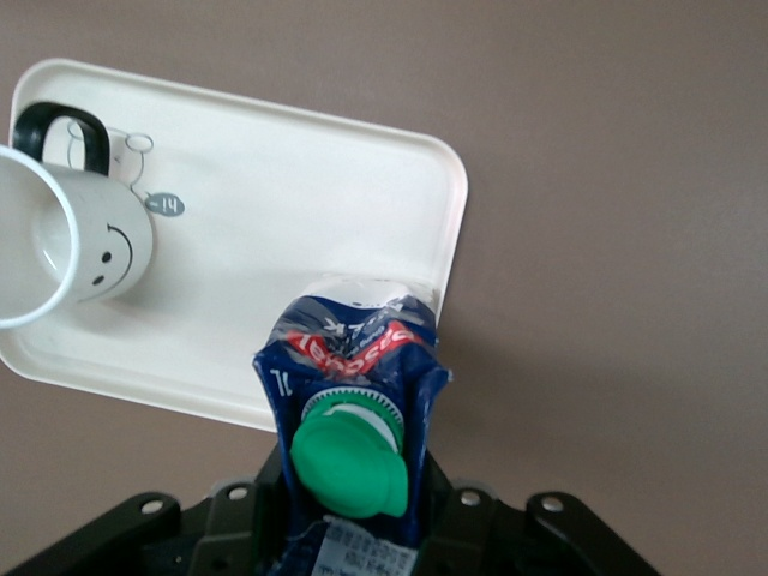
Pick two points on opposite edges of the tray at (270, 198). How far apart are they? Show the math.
Real size ≈ 22.5 cm
Opposite edges: (184, 411), (250, 99)
Size in the image = √((250 − 184)² + (411 − 99)²) = 319 px
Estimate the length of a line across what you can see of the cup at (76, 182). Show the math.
Real size ≈ 11.3 cm
Opposite edges: (76, 109), (76, 301)
Size in the image = 301 − 109 = 192 px
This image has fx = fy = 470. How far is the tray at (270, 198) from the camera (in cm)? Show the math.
Distance from the camera = focal length × real size ÷ size in the image = 470 × 22.5 ÷ 319 = 33.2 cm
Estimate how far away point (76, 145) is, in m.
0.310
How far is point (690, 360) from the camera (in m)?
0.325
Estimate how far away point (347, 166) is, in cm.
31.5
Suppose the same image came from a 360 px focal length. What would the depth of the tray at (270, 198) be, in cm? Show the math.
Distance from the camera = focal length × real size ÷ size in the image = 360 × 22.5 ÷ 319 = 25.4 cm
